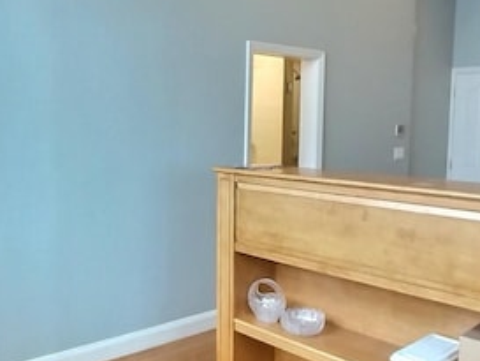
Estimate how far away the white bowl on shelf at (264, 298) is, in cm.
284.6
